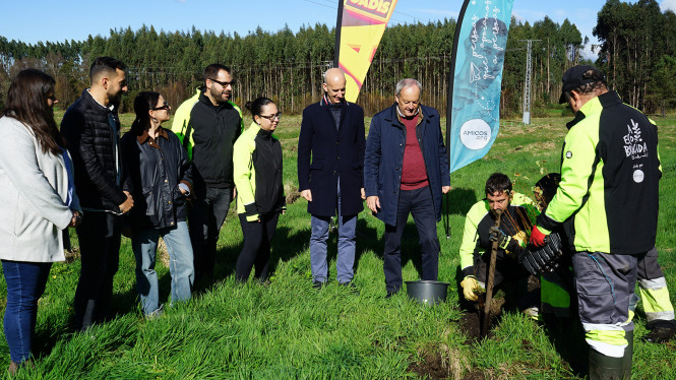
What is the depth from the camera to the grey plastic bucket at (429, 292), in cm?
419.5
